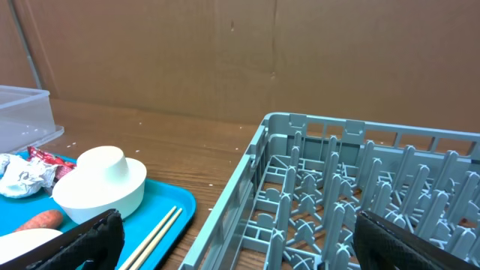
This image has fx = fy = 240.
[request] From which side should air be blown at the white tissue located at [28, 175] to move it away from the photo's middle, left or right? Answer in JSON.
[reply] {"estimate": "right"}
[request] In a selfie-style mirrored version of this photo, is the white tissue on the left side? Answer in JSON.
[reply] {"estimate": "no"}
